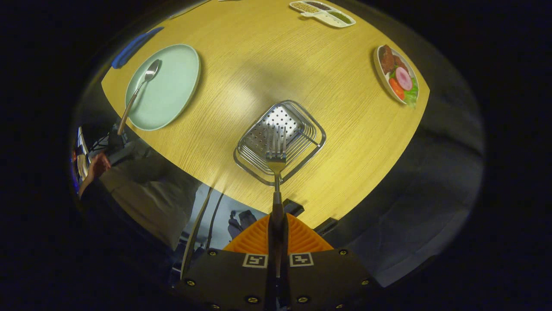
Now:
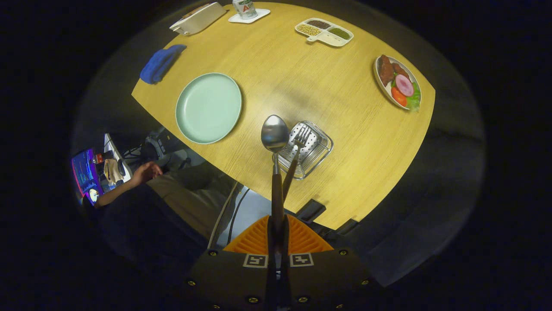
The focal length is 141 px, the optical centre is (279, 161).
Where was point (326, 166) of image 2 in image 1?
[307, 160]
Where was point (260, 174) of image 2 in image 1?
[221, 169]
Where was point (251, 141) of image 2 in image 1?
[210, 127]
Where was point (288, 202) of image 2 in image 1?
[258, 204]
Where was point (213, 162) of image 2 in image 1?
[165, 154]
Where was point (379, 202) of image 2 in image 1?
[361, 200]
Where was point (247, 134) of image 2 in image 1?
[206, 117]
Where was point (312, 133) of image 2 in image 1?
[292, 119]
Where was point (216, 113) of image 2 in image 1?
[169, 93]
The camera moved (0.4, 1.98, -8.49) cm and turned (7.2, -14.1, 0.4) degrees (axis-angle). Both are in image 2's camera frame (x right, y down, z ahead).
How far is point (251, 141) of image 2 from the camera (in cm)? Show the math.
Same point in image 1: (210, 127)
Lens distortion: too large to triangulate
Estimated depth ~ 33.7 cm
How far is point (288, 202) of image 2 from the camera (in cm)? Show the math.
Same point in image 1: (258, 204)
Lens distortion: too large to triangulate
Estimated depth ~ 39.3 cm
